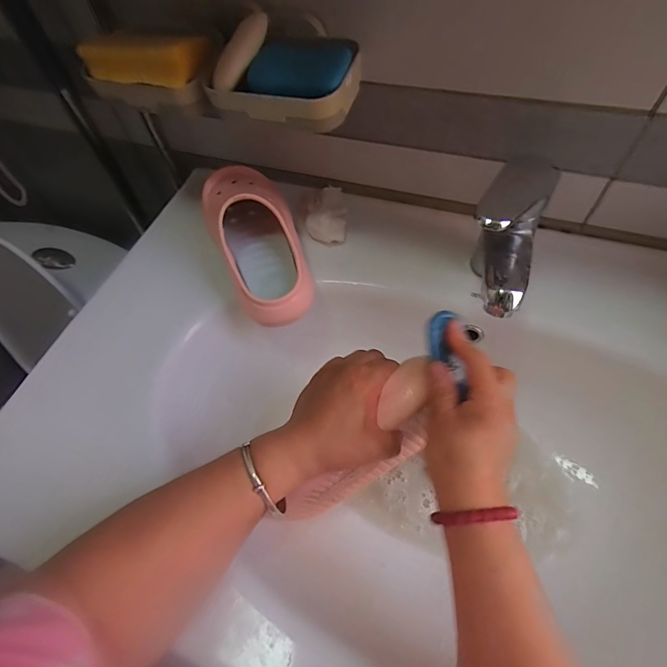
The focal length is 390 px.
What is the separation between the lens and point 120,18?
38.6 cm

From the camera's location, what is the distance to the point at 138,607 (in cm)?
24.1

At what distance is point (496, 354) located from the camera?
16.93 inches

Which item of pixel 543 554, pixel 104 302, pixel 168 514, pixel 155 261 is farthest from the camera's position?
pixel 155 261

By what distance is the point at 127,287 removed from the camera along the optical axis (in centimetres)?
48.4

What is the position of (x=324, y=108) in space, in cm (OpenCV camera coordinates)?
(-0.7, -17.9, 31.2)

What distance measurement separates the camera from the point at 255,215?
1.547 ft

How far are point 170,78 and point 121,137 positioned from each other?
0.287 metres

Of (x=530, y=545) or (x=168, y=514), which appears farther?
(x=530, y=545)

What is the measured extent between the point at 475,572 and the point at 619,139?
0.375 metres

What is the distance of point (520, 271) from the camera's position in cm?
32.2

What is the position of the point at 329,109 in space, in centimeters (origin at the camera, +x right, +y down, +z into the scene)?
(-0.3, -17.9, 31.4)

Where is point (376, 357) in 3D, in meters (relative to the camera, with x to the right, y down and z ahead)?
(0.038, 0.021, 0.344)

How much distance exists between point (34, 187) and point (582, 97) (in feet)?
3.315

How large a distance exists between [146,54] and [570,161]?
387 millimetres

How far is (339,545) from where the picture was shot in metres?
0.403

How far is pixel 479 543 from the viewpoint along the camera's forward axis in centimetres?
24.3

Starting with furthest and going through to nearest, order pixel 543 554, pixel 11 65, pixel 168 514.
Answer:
pixel 11 65 > pixel 543 554 > pixel 168 514

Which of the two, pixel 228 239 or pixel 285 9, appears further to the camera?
pixel 228 239

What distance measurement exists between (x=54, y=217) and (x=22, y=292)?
25.6cm

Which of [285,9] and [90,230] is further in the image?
[90,230]

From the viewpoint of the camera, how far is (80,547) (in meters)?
0.258

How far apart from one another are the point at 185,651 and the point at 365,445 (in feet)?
0.586
